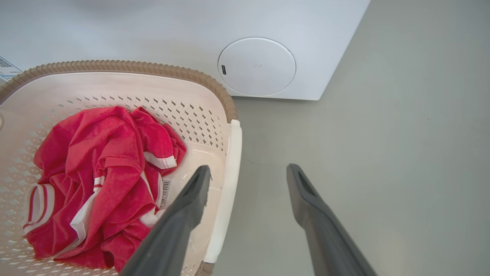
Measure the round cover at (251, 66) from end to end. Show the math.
Real size ≈ 11.6 cm
Edge pixels: (218, 66), (296, 66)
Size in the image = 296 - 218 = 78 px
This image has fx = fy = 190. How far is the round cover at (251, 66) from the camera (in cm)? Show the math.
Distance from the camera = focal length · real size / size in the image = 190 · 11.6 / 78 = 28.3 cm
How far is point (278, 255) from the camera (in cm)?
26.0
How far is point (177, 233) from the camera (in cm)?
6.8
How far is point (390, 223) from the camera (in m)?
0.267
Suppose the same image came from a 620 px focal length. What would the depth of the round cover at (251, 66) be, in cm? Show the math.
Distance from the camera = focal length · real size / size in the image = 620 · 11.6 / 78 = 92.2 cm
